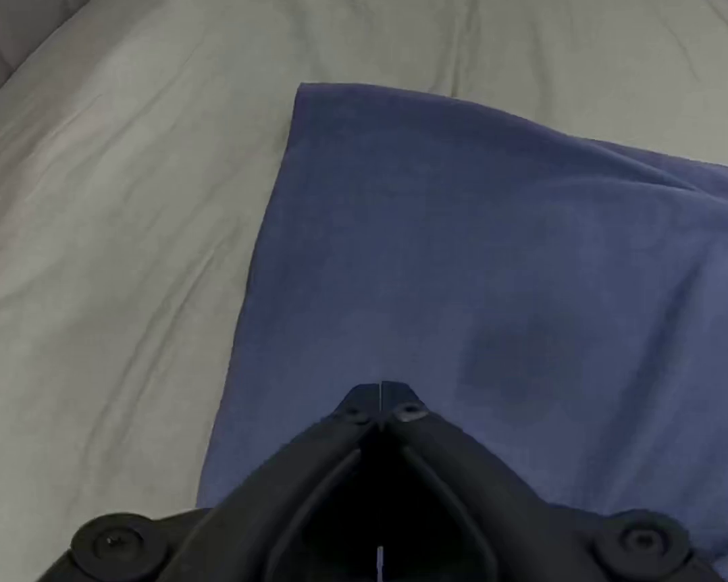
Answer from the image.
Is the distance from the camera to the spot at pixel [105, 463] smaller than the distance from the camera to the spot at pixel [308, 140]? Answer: Yep
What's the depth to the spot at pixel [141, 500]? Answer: 15.1 centimetres, roughly.
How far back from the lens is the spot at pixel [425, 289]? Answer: 18.9 centimetres.
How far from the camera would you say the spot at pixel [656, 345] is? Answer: About 17.0 centimetres from the camera.
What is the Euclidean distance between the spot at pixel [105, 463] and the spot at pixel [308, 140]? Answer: Roughly 22.1 centimetres in a straight line.
